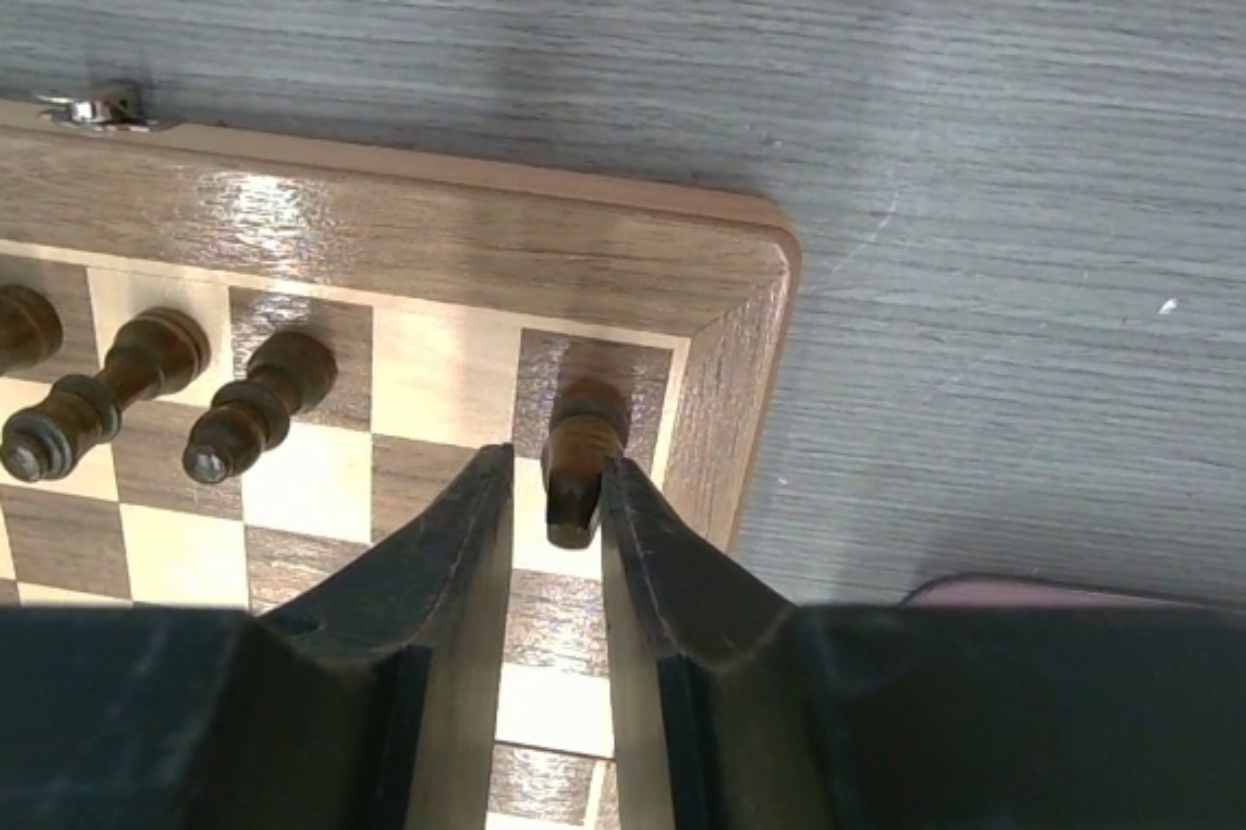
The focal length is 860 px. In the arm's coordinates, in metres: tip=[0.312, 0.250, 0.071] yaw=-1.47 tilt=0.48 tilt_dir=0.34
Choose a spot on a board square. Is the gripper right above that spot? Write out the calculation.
Board square: pixel (66, 539)
Spot straight below the gripper: (553, 467)
Gap right in the image ~ -0.124 m
Gap up in the image ~ -0.048 m
Image right, in the arm's axes = (cos(yaw), sin(yaw)) = (cos(-1.47), sin(-1.47)) = (0.101, -0.995)
Image up, in the arm's axes = (-sin(yaw), cos(yaw)) = (0.995, 0.101)
Move = gap right * image right + gap up * image up = -0.124 * (0.101, -0.995) + (-0.048) * (0.995, 0.101) = (-0.060, 0.119) m
Target = tip + move = (0.312, 0.250) + (-0.060, 0.119) = (0.252, 0.369) m
Length of the move = sqrt((-0.060)**2 + 0.119**2) = 0.133 m
Lined up (within 0.02 m)? 0.133 >= 0.02, so no
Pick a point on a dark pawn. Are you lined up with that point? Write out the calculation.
Dark pawn: pixel (292, 371)
Spot straight below the gripper: (553, 467)
Gap right in the image ~ -0.055 m
Gap up in the image ~ 0.007 m
Image right, in the arm's axes = (cos(yaw), sin(yaw)) = (cos(-1.47), sin(-1.47)) = (0.101, -0.995)
Image up, in the arm's axes = (-sin(yaw), cos(yaw)) = (0.995, 0.101)
Move = gap right * image right + gap up * image up = -0.055 * (0.101, -0.995) + 0.007 * (0.995, 0.101) = (0.001, 0.055) m
Target = tip + move = (0.312, 0.250) + (0.001, 0.055) = (0.313, 0.305) m
Length of the move = sqrt(0.001**2 + 0.055**2) = 0.055 m
Lined up (within 0.02 m)? 0.055 >= 0.02, so no
